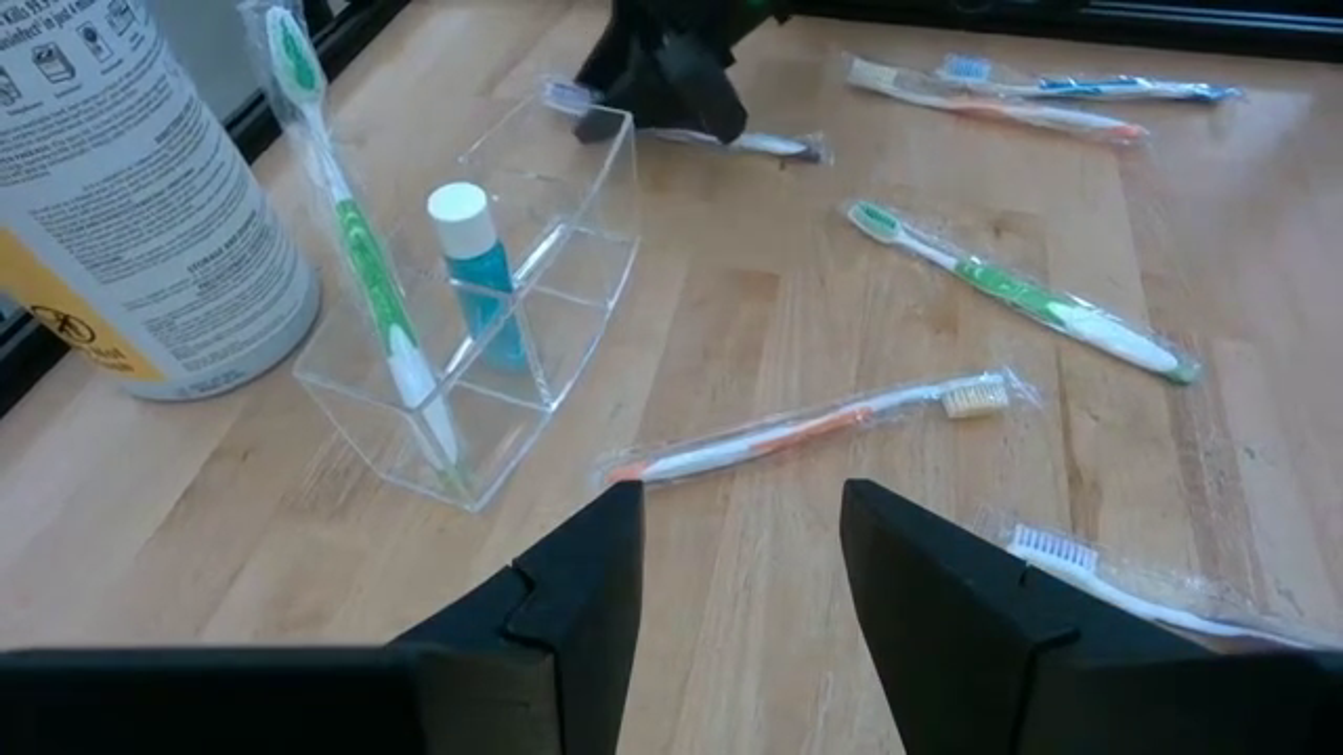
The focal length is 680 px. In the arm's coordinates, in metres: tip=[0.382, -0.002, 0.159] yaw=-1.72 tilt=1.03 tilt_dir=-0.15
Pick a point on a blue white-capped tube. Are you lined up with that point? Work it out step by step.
Blue white-capped tube: at (473, 273)
Where the gripper would land if lowered vertically: (708, 730)
Error right in the image ≈ -0.091 m
Error up in the image ≈ 0.150 m
Image right, in the arm's axes = (cos(yaw), sin(yaw)) = (cos(-1.72), sin(-1.72)) = (-0.149, -0.989)
Image up, in the arm's axes = (-sin(yaw), cos(yaw)) = (0.989, -0.149)
Move = error right * image right + error up * image up = -0.091 * (-0.149, -0.989) + 0.150 * (0.989, -0.149) = (0.162, 0.068) m
New position = tip + move = (0.382, -0.002) + (0.162, 0.068) = (0.544, 0.066) m
Length of the move = sqrt(0.162^2 + 0.068^2) = 0.176 m
Lined up (within 0.02 m)? 0.176 >= 0.02, so no
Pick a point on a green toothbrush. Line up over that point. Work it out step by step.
Green toothbrush: at (359, 273)
Where the gripper would land if lowered vertically: (708, 730)
Error right in the image ≈ -0.130 m
Error up in the image ≈ 0.140 m
Image right, in the arm's axes = (cos(yaw), sin(yaw)) = (cos(-1.72), sin(-1.72)) = (-0.149, -0.989)
Image up, in the arm's axes = (-sin(yaw), cos(yaw)) = (0.989, -0.149)
Move = error right * image right + error up * image up = -0.130 * (-0.149, -0.989) + 0.140 * (0.989, -0.149) = (0.158, 0.108) m
New position = tip + move = (0.382, -0.002) + (0.158, 0.108) = (0.540, 0.106) m
Length of the move = sqrt(0.158^2 + 0.108^2) = 0.191 m
Already lined up (within 0.02 m)? 0.191 >= 0.02, so no
